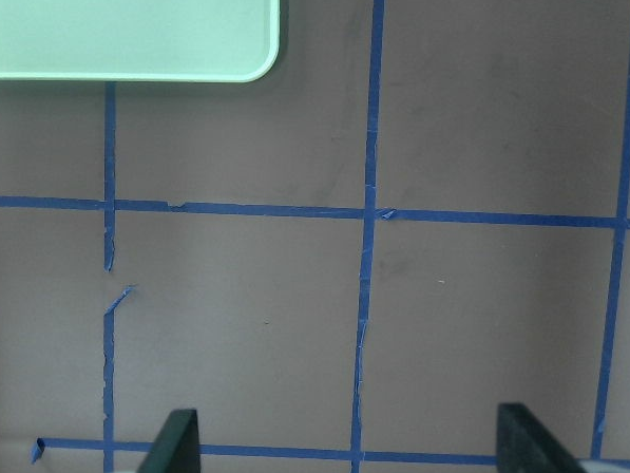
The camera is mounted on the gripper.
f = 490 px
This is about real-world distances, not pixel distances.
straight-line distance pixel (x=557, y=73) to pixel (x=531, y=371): 28.0cm
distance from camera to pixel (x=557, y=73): 44.9cm
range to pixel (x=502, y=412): 14.3cm
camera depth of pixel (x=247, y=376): 47.4cm
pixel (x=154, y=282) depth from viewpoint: 46.4cm
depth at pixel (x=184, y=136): 45.2cm
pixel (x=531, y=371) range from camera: 47.6cm
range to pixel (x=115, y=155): 45.3cm
